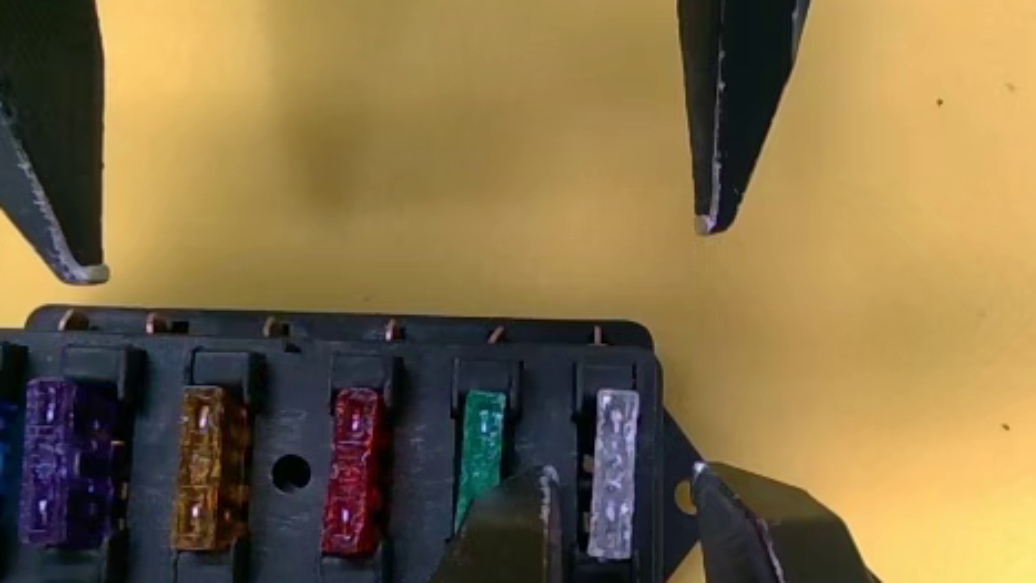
<question>Estimate the distance from the camera to the fuse box at (242,488). Report lengths in mm. Roughly is fine.</question>
<answer>114 mm.</answer>
<question>How long is it, the purple fuse at (69,424) (mm)? Roughly is fine.</question>
<answer>21 mm.</answer>
<question>real length of the red fuse at (360,413) (mm)? Roughly is fine.</question>
<answer>22 mm.</answer>
<question>Camera-to-red fuse at (360,413) range (mm)? Roughly is fine.</question>
<answer>112 mm.</answer>
<question>please estimate depth for the green fuse at (484,417)
Report lengths in mm. Roughly is fine.</question>
<answer>113 mm.</answer>
